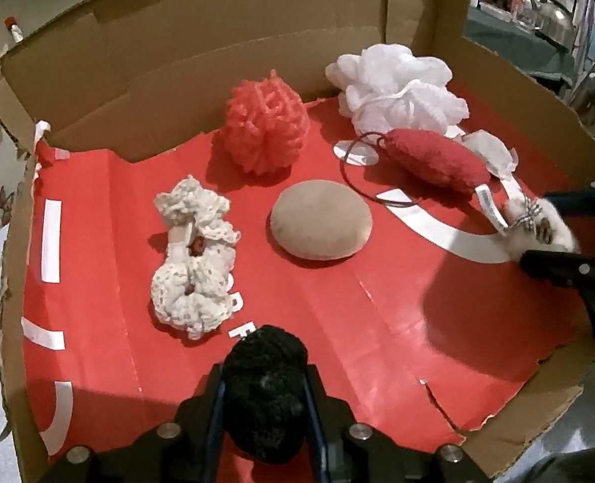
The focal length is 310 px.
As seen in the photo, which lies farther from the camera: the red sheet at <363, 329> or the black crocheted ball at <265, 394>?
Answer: the red sheet
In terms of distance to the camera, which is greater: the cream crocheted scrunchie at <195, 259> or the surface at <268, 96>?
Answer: the surface at <268, 96>
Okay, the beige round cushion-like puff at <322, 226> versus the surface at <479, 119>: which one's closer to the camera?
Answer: the beige round cushion-like puff at <322, 226>
